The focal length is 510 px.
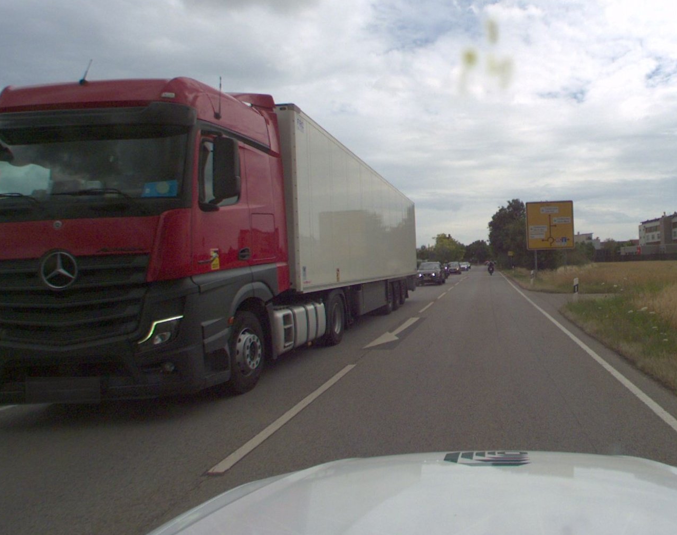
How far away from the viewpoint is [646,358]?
20.7 ft

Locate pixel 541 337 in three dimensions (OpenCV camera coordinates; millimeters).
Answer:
(3934, 1378, 9390)

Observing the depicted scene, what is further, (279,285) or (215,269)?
(279,285)

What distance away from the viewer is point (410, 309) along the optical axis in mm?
16351

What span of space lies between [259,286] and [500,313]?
8.99 m

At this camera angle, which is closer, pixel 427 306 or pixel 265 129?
pixel 265 129

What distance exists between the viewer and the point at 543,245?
3508 centimetres

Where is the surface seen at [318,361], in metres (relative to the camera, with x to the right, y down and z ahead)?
(-0.24, 1.46, 8.46)

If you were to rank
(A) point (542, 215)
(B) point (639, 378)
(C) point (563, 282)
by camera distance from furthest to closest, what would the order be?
(A) point (542, 215) > (C) point (563, 282) > (B) point (639, 378)

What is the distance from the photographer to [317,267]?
918 centimetres

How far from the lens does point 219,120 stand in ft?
21.9

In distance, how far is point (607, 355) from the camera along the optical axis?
7161mm

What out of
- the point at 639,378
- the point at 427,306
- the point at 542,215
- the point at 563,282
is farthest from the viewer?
the point at 542,215

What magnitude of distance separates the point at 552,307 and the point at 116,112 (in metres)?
12.6

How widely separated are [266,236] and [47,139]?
8.42 feet

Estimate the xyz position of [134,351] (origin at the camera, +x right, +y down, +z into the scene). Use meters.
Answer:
(-2.09, 0.90, 6.41)

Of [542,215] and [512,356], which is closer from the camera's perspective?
[512,356]

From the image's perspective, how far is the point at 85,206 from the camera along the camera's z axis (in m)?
6.54

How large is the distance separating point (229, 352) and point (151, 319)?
0.88 meters

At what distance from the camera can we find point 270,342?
7.55 metres

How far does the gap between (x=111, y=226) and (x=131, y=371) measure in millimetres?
1560

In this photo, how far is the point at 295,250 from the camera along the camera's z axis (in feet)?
27.6

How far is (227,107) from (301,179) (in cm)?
209
